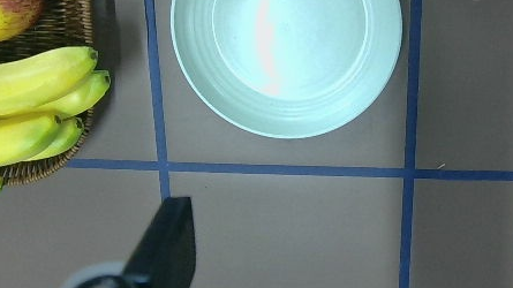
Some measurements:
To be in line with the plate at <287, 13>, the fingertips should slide 1.7 inches to the left.
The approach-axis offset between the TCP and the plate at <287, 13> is 12.9 inches.
